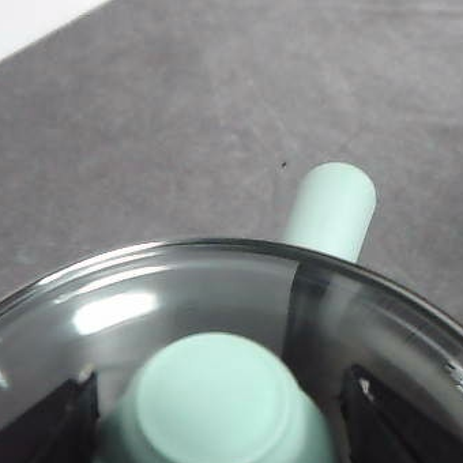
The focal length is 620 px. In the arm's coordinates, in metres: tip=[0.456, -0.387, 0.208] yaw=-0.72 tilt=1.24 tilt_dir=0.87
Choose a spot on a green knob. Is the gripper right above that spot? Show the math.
Green knob: at (215, 444)
Going straight down, the gripper lands at: (224, 387)
Offset right in the picture ≈ -0.001 m
Offset up in the picture ≈ -0.021 m
Picture right, in the arm's axes = (cos(yaw), sin(yaw)) = (cos(-0.72), sin(-0.72)) = (0.752, -0.659)
Picture up, in the arm's axes = (-sin(yaw), cos(yaw)) = (0.659, 0.752)
Move = offset right × picture right + offset up × picture up = -0.001 × (0.752, -0.659) + (-0.021) × (0.659, 0.752) = (-0.015, -0.015) m
Goal = tip + move = (0.456, -0.387) + (-0.015, -0.015) = (0.441, -0.402) m
Length of the move = √((-0.015)² + (-0.015)²) = 0.021 m
Lined up (within 0.02 m)? 0.021 ≥ 0.02, so no
